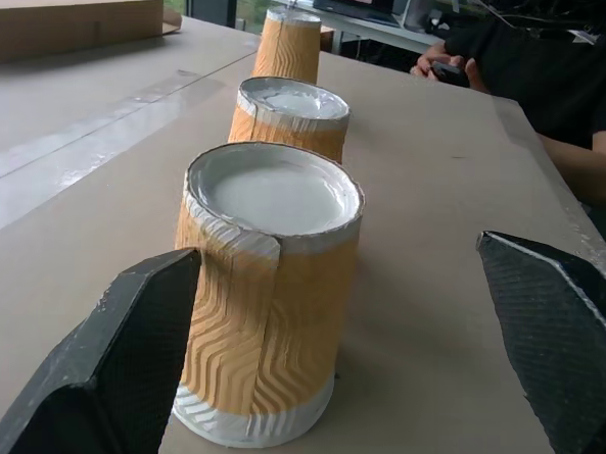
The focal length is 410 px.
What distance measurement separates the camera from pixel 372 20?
1.149m

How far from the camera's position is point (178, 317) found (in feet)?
0.269

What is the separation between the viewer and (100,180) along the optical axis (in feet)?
0.796

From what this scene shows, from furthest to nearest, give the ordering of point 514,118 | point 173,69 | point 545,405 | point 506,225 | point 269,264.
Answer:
point 514,118 > point 173,69 > point 506,225 > point 269,264 > point 545,405

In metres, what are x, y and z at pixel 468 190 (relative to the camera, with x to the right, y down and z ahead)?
(0.132, -0.029, 0.322)

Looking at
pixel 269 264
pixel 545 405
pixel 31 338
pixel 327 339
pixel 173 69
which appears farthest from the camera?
pixel 173 69

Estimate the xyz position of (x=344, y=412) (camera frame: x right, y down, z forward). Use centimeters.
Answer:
(1.6, 6.9, 14.8)

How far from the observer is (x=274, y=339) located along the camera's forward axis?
112mm

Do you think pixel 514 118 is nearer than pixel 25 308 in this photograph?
No

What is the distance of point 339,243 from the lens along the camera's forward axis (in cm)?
10.5

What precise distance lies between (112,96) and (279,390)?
31.9 cm

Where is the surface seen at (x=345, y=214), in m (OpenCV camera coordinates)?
(0.012, -0.003, 0.115)

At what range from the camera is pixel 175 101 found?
363mm

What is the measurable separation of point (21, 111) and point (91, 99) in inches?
2.15

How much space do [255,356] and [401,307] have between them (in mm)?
105

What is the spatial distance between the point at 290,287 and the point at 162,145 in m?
0.226

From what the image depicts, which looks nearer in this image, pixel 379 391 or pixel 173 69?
pixel 379 391

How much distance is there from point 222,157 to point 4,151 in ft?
0.680

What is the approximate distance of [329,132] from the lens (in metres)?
0.178

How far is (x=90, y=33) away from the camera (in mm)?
422

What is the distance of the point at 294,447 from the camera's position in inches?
5.30

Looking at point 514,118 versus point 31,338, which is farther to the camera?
point 514,118

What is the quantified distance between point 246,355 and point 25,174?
19.9cm
